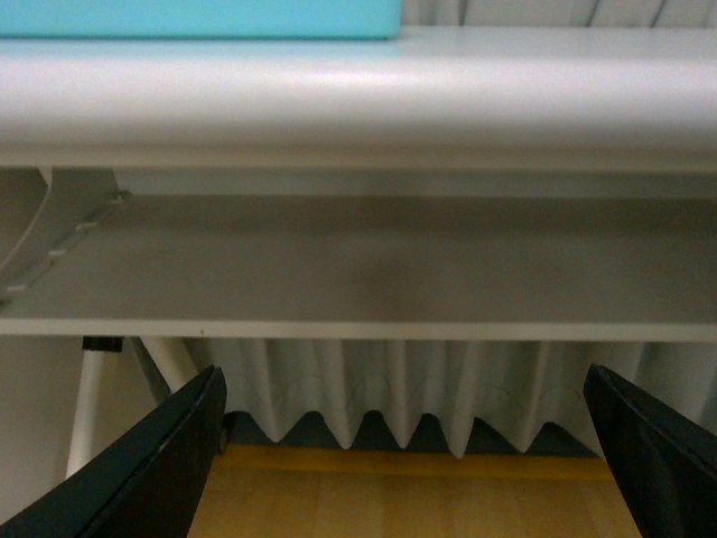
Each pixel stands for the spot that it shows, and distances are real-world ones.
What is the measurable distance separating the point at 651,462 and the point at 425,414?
0.85 meters

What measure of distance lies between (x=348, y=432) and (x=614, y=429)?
78.1 centimetres

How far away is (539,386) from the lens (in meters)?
0.77

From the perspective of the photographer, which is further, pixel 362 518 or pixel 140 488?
pixel 362 518

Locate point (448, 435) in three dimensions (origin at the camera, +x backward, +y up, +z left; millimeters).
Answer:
(-821, -294, -167)

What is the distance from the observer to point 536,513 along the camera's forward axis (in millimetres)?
755

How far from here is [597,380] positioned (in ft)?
0.32

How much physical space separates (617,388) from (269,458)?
2.766ft

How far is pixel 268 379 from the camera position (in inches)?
31.31

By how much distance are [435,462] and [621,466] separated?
80.8 cm

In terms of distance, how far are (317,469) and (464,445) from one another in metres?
0.28

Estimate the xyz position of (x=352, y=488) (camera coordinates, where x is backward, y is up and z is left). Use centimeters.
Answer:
(-79.8, -38.1, 1.0)

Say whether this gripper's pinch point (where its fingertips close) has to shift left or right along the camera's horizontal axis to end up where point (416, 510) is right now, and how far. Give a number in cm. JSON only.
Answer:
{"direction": "right", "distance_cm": 9.2}

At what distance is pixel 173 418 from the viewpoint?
80 millimetres

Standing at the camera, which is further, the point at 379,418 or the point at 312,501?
the point at 379,418

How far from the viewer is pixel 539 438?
84.9 cm

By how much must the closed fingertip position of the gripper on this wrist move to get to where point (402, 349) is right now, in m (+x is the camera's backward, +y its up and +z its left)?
(-0.656, -0.103, -0.067)

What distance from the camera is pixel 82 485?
0.214 ft

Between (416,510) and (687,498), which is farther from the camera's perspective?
(416,510)

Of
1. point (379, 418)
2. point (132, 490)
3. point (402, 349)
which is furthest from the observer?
point (379, 418)

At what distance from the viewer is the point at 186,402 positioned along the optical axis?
0.277 ft

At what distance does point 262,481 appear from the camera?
80.8cm

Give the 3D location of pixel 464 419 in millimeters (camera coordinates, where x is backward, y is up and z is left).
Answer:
(-800, -259, -191)

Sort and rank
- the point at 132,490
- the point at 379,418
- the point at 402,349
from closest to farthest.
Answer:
the point at 132,490
the point at 402,349
the point at 379,418

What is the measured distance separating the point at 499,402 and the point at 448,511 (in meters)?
0.21

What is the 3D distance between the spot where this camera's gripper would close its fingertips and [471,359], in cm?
69.8

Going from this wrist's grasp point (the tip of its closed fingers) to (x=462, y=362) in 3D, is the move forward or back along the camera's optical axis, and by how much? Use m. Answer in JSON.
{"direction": "forward", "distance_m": 0.669}
